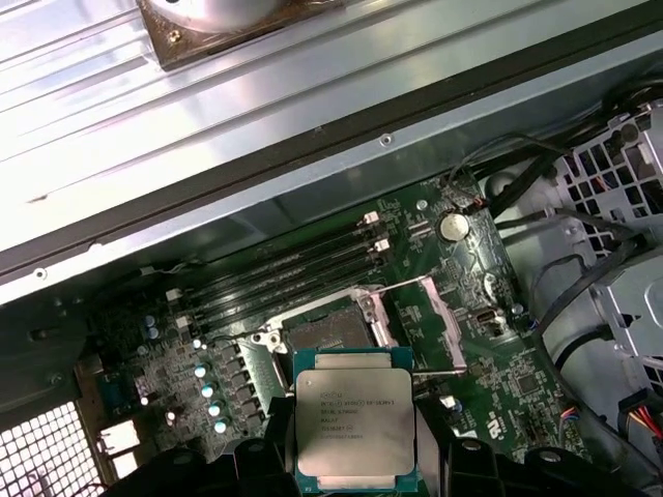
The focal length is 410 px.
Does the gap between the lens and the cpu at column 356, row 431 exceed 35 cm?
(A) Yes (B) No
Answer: (B) No
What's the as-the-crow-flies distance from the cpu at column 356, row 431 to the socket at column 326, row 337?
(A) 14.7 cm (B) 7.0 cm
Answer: (A) 14.7 cm
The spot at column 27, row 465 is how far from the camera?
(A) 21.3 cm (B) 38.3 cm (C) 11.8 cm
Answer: (A) 21.3 cm
